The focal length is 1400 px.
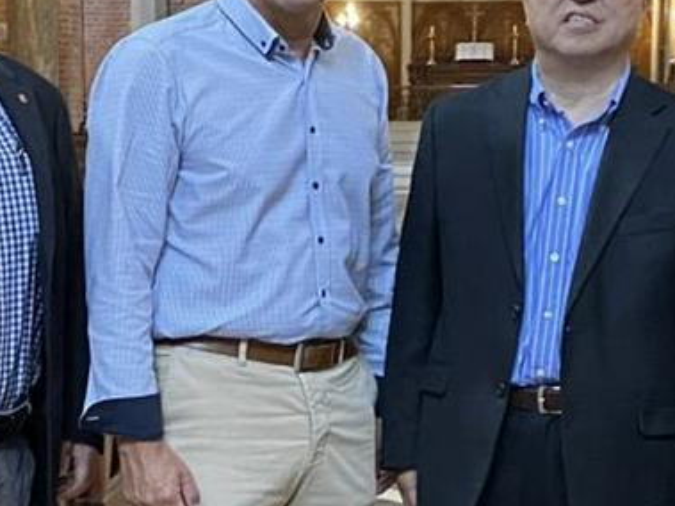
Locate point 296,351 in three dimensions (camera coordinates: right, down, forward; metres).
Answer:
(-0.07, 0.16, 2.33)

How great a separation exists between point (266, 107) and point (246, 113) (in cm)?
4

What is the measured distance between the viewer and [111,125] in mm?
2253

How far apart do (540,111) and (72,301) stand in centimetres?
85

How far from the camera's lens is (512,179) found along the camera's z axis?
2.28 metres

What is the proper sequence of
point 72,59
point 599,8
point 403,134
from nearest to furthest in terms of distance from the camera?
1. point 599,8
2. point 72,59
3. point 403,134

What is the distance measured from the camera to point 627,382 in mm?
2196

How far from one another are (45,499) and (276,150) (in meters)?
0.70

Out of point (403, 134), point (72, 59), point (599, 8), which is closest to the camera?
point (599, 8)

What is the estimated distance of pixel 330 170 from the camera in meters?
2.34

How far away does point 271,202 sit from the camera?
230cm

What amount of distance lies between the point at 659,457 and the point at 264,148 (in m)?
0.81

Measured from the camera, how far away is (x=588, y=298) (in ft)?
7.23

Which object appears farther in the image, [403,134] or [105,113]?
[403,134]

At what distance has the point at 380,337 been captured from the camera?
2501 mm

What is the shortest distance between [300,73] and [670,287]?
705 mm

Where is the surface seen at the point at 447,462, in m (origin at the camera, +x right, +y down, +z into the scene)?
(0.18, 0.34, 2.28)

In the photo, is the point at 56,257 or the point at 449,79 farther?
the point at 449,79

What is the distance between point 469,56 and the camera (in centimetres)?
2358

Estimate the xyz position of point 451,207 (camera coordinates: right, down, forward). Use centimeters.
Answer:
(19, -8, 233)

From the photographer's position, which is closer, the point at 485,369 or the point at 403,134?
the point at 485,369

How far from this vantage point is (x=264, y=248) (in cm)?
229

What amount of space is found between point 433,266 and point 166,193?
1.55 ft
